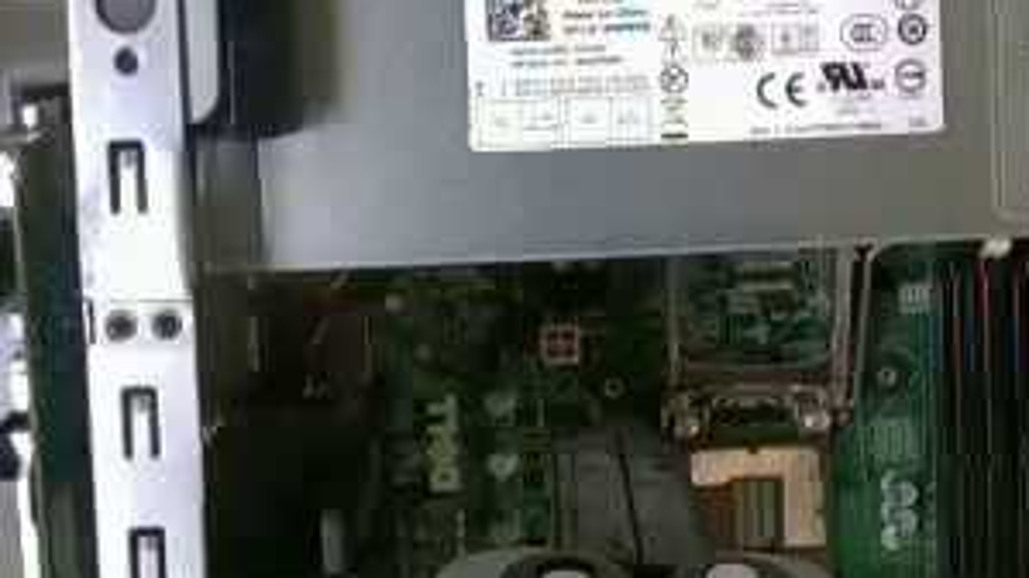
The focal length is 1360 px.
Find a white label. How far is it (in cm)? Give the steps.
Pixel: (710, 8)
Opposite edges: (464, 22), (939, 2)
Apparent size = sqrt((939 - 464)**2 + (22 - 2)**2) = 475 px
Real size ~ 7.8 cm
Distance from the camera = focal length * real size / apparent size = 1360 * 7.8 / 475 = 22.3 cm
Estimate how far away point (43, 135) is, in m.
0.310
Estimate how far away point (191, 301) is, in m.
0.209
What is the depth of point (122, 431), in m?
0.209
